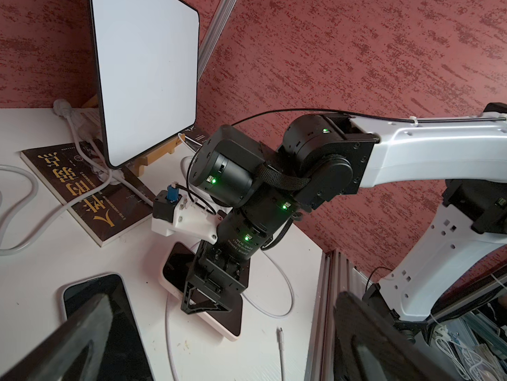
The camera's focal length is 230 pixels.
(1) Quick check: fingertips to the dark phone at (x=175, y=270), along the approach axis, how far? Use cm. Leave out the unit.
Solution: 18
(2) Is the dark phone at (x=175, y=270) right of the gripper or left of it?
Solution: left
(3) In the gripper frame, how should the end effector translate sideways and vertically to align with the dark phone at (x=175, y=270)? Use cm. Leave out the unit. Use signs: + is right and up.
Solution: [-7, -18]
